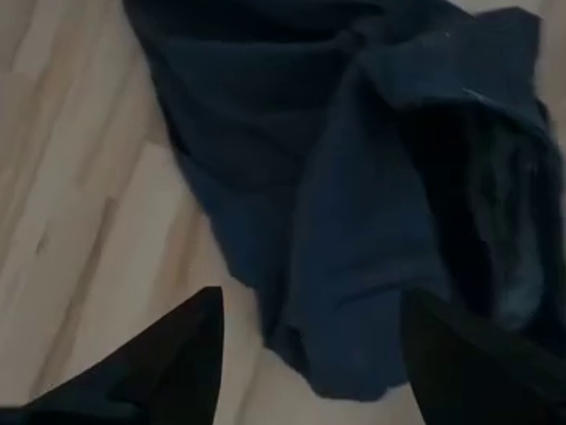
Before approaching the cloth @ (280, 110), how far must I move horizontally and vertically to be lined up? Use metres.
Shift 0.006 meters left and 0.018 meters up.

What's the depth of the cloth in this frame? Use metres.
About 0.318 meters.

